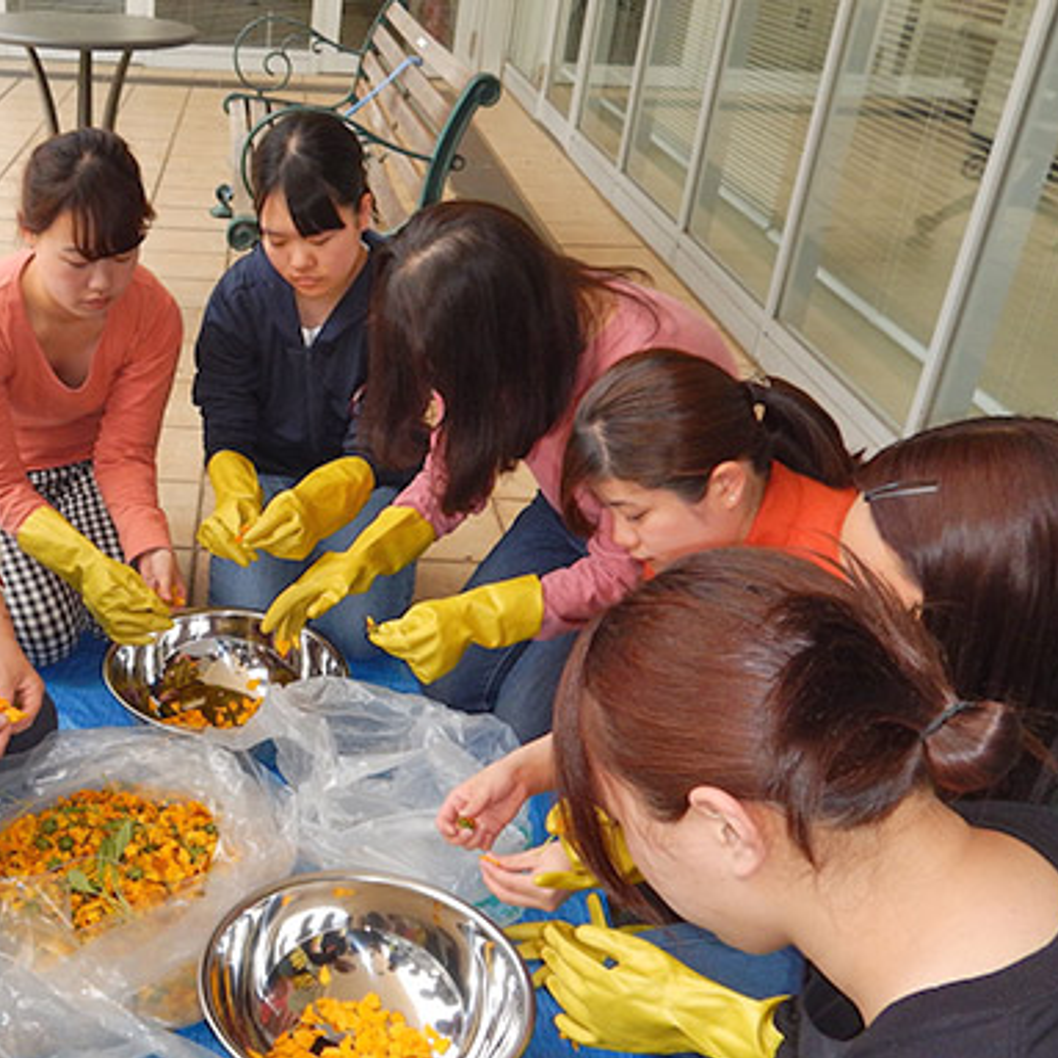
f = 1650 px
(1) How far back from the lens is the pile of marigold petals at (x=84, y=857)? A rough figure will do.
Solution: About 1.6 m
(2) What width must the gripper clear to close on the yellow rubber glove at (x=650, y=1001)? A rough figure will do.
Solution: About 0.1 m
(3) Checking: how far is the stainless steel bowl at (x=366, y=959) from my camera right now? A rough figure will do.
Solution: About 1.7 m
